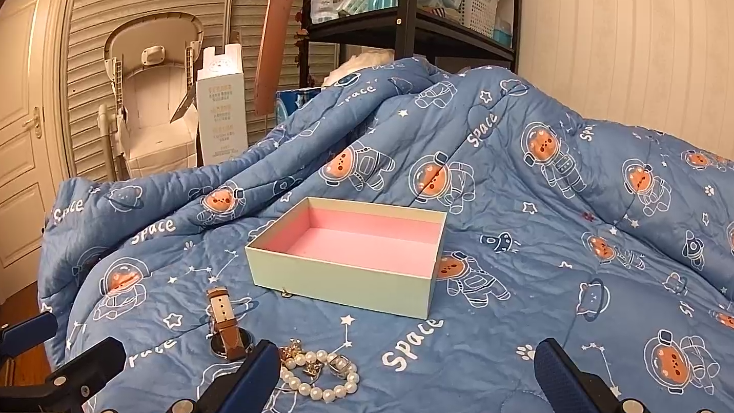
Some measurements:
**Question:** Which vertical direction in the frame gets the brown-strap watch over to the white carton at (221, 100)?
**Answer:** Up.

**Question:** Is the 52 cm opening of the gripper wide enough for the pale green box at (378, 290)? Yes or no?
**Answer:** Yes.

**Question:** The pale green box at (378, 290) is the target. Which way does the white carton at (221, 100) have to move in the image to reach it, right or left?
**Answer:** Right.

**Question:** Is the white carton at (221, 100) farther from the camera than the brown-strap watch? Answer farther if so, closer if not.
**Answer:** Farther.

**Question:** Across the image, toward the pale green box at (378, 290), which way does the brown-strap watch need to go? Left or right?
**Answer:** Right.

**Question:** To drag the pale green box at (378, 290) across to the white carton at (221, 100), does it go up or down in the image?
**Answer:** Up.

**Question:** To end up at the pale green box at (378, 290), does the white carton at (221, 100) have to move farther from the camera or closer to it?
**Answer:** Closer.

